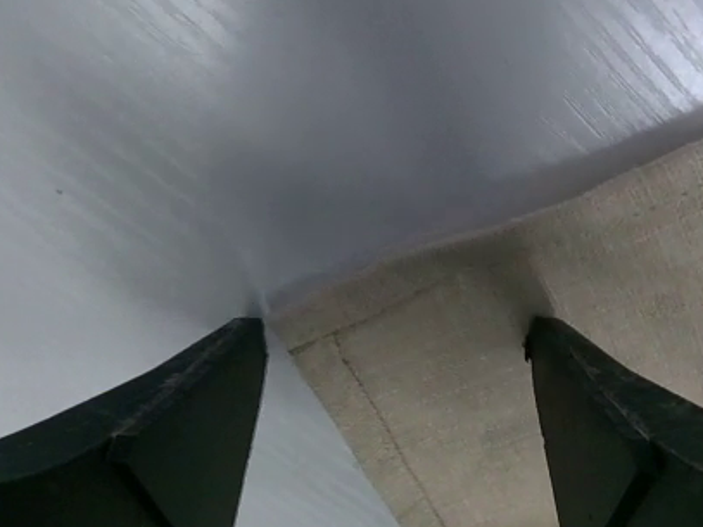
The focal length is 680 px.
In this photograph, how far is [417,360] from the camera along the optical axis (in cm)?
15.5

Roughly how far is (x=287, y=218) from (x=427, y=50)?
4.5 centimetres

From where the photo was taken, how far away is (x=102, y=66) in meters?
0.129

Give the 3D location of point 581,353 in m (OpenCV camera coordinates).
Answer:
(0.040, 0.016, 0.114)

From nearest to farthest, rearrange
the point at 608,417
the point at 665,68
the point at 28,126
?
the point at 608,417 → the point at 665,68 → the point at 28,126

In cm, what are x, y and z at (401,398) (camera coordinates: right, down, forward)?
(1.2, 3.2, 16.2)

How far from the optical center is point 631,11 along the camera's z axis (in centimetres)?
11.3

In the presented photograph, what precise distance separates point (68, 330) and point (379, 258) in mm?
75

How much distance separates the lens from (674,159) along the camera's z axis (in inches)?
4.93

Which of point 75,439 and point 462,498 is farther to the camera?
point 462,498

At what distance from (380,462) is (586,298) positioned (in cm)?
6.8

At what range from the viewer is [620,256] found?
0.137 metres

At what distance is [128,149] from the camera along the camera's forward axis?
13.7 cm

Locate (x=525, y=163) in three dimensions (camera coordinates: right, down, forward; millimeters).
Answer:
(34, -20, 129)

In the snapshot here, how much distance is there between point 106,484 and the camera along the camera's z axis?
0.265 ft

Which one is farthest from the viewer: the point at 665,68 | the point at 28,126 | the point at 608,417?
the point at 28,126

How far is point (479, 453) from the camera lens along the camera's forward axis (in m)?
0.168

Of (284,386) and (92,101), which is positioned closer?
(92,101)

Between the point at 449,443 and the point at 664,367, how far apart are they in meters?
0.055

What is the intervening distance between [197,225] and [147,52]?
0.117ft

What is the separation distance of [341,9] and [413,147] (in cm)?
2.9

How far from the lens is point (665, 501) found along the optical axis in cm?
6.7

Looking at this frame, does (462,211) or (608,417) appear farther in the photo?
(462,211)
